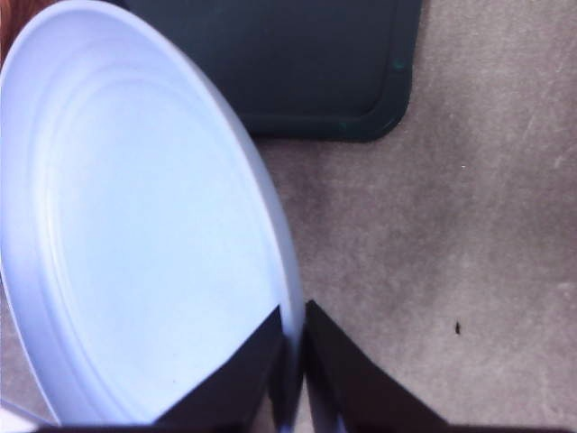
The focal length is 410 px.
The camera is 214 mm above the table.
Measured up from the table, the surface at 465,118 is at 0 mm.
